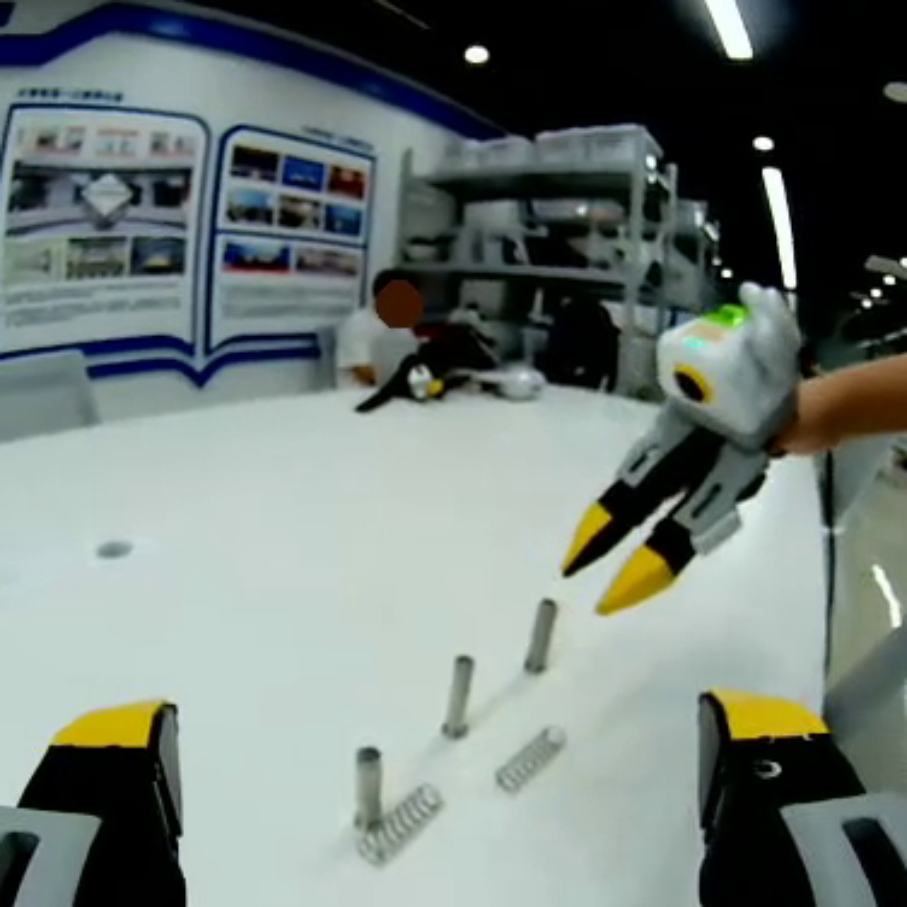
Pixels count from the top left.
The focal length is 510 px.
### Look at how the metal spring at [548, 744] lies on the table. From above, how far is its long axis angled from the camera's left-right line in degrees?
47 degrees.

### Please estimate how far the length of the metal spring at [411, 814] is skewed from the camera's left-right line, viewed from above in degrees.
57 degrees.

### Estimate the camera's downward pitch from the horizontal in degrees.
16 degrees.

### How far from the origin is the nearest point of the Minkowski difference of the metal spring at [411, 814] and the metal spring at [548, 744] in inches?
1.5 inches.

